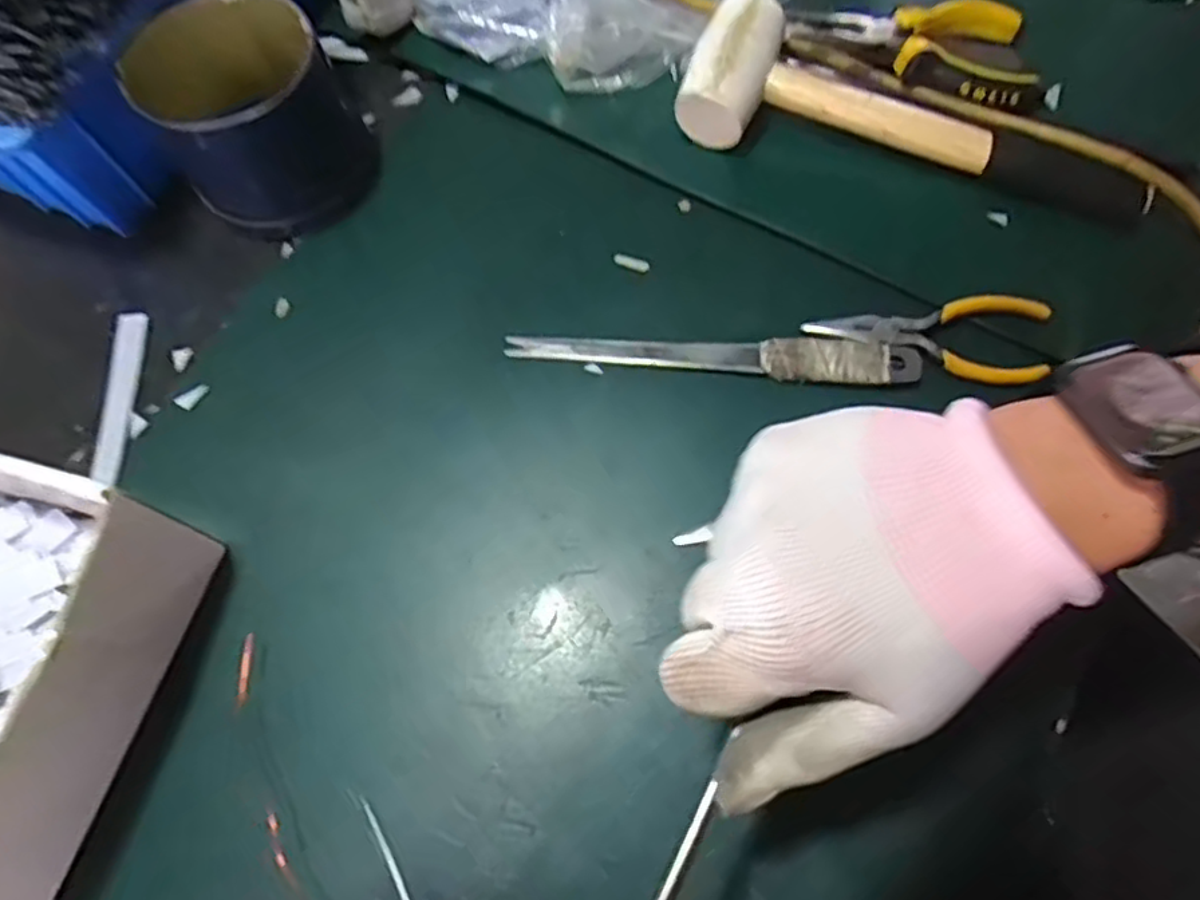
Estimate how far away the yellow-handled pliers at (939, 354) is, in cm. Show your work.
Edge pixels: (816, 321), (1047, 321)
Physical size across the view ≈ 11.8 cm
Apparent size = 1047 - 816 = 231 px
Focal length ≈ 770 px
Depth = focal length * physical size / apparent size = 770 * 11.8 / 231 = 39.3 cm
